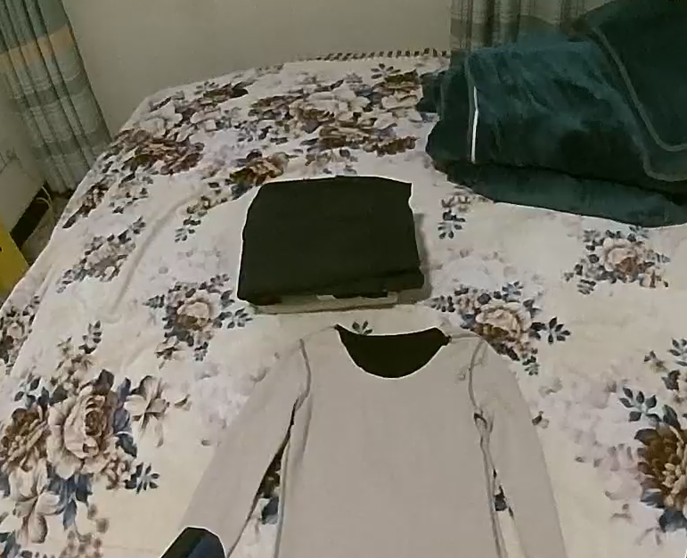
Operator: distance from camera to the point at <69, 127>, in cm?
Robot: Depth: 215.6 cm.
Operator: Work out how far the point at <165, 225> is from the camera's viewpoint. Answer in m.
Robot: I'd say 1.253 m.
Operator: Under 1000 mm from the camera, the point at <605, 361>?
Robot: yes
